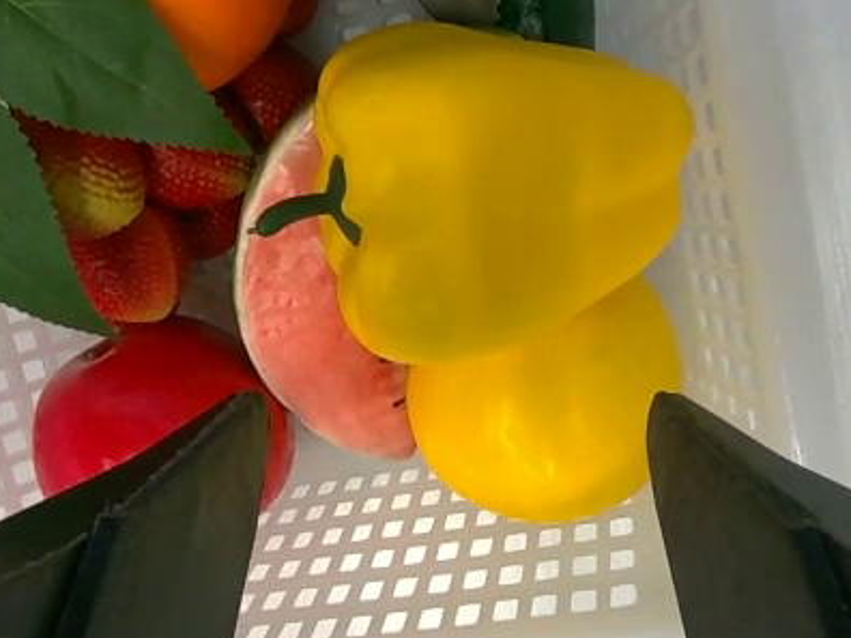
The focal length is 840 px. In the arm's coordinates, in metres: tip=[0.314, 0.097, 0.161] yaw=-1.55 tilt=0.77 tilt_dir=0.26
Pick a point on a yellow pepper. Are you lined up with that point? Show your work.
Yellow pepper: at (501, 175)
Going straight down, the gripper lands at: (514, 347)
Error right in the picture: about 0.007 m
Error up in the picture: about 0.041 m
Picture right, in the arm's axes = (cos(yaw), sin(yaw)) = (cos(-1.55), sin(-1.55)) = (0.021, -1.000)
Picture up, in the arm's axes = (-sin(yaw), cos(yaw)) = (1.000, 0.021)
Move = error right * picture right + error up * picture up = 0.007 * (0.021, -1.000) + 0.041 * (1.000, 0.021) = (0.041, -0.006) m
New position = tip + move = (0.314, 0.097) + (0.041, -0.006) = (0.355, 0.091) m
Distance to move = sqrt(0.041^2 + (-0.006)^2) = 0.041 m
Lined up (within 0.02 m)? 0.041 >= 0.02, so no
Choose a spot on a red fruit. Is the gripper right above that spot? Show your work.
Red fruit: at (138, 387)
Going straight down, the gripper lands at: (514, 347)
Error right in the picture: about -0.113 m
Error up in the picture: about -0.018 m
Picture right, in the arm's axes = (cos(yaw), sin(yaw)) = (cos(-1.55), sin(-1.55)) = (0.021, -1.000)
Picture up, in the arm's axes = (-sin(yaw), cos(yaw)) = (1.000, 0.021)
Move = error right * picture right + error up * picture up = -0.113 * (0.021, -1.000) + (-0.018) * (1.000, 0.021) = (-0.020, 0.113) m
New position = tip + move = (0.314, 0.097) + (-0.020, 0.113) = (0.294, 0.210) m
Distance to move = sqrt((-0.020)^2 + 0.113^2) = 0.115 m
Lined up (within 0.02 m)? 0.115 >= 0.02, so no
